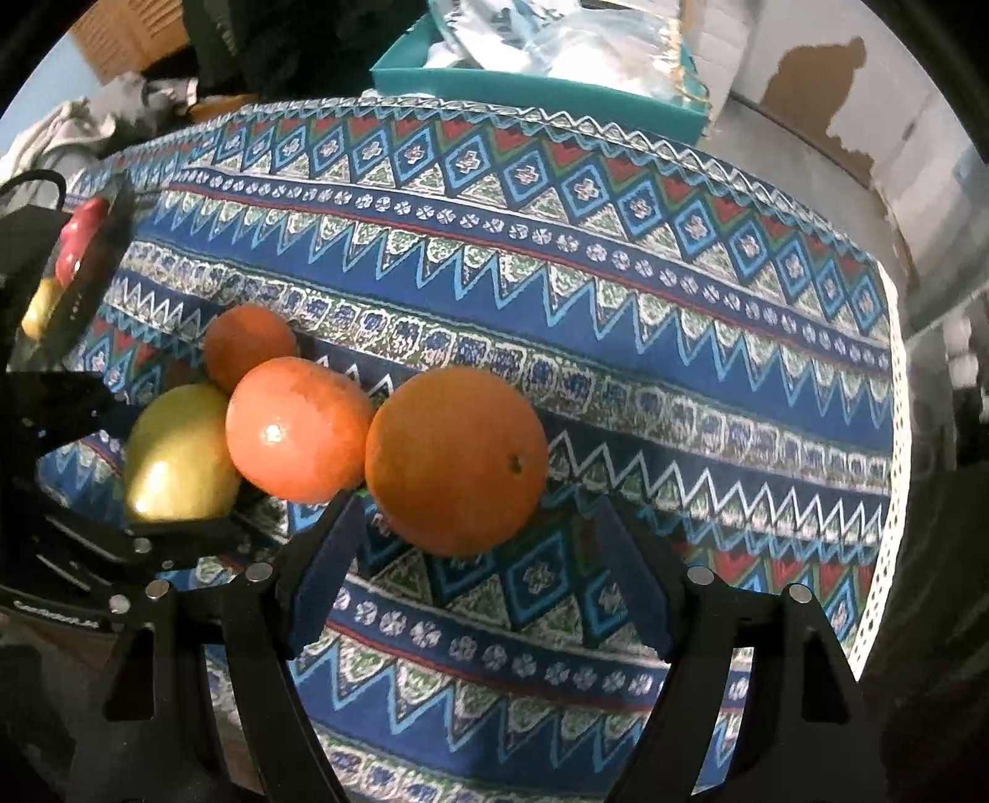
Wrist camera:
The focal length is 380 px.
| the large orange at (x=458, y=456) width estimate (inches) | 2 |
| the large orange at (x=458, y=456) depth from viewpoint (inches) | 4 |
